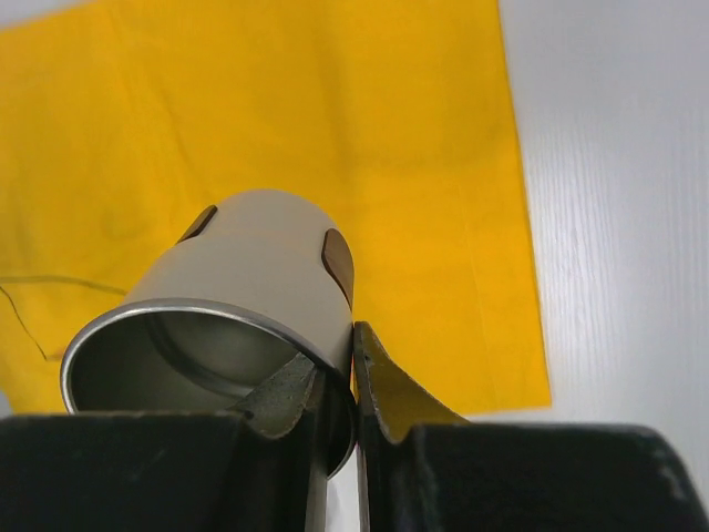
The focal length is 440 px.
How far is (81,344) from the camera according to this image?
110 mm

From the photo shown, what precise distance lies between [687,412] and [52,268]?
0.55m

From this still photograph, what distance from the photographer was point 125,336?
5.43 inches

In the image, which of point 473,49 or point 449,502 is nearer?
point 449,502

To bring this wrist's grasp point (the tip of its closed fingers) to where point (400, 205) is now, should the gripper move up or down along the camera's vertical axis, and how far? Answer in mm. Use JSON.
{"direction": "up", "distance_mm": 67}

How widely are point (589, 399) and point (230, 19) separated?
0.39 metres

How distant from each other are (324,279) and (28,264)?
40.1 centimetres

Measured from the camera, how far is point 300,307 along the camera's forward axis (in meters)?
0.11

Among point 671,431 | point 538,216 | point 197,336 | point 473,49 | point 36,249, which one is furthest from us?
point 36,249

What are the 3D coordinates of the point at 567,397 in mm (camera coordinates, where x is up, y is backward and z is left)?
(-101, -343, -170)

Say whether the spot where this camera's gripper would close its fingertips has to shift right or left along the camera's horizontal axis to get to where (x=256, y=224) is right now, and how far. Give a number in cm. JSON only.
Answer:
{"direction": "left", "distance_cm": 2.7}

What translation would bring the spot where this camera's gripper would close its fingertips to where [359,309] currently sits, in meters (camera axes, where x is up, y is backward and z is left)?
(-0.012, -0.203, -0.008)

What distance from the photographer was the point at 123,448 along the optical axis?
3.3 cm

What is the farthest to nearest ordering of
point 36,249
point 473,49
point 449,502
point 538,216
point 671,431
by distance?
point 36,249
point 671,431
point 538,216
point 473,49
point 449,502

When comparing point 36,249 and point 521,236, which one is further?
point 36,249

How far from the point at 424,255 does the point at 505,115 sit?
4.39 inches

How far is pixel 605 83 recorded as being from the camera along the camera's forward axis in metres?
0.27

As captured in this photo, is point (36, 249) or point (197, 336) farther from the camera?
point (36, 249)

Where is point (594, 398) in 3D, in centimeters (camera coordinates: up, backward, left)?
(-10.1, -33.9, -18.9)

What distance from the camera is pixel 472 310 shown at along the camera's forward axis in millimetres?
335

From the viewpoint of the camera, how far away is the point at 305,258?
0.13 m

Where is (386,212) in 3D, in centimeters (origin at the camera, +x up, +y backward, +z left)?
(4.3, -32.4, -2.4)

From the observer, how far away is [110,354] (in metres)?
0.13

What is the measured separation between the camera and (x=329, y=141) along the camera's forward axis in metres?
0.32

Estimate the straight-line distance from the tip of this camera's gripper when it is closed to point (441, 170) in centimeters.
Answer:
19.4

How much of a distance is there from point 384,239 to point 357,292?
49 millimetres

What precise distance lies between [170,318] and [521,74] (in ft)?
0.85
